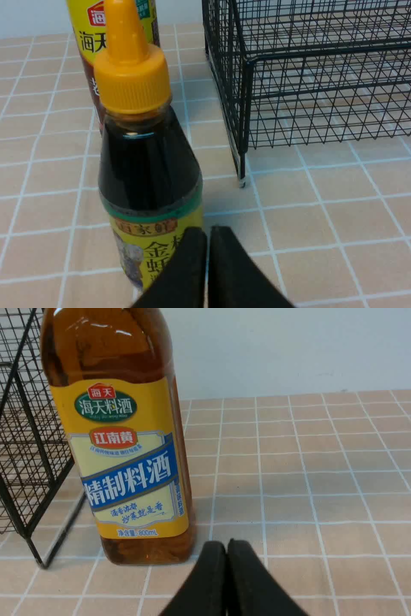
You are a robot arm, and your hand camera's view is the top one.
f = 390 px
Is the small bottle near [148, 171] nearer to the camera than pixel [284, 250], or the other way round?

the small bottle near [148, 171]

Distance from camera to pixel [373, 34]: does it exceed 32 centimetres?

yes

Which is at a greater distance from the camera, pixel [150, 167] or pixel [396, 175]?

pixel [396, 175]

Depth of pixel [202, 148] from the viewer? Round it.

~36 centimetres

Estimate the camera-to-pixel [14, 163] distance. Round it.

~35 centimetres

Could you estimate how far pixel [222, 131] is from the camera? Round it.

~38 centimetres

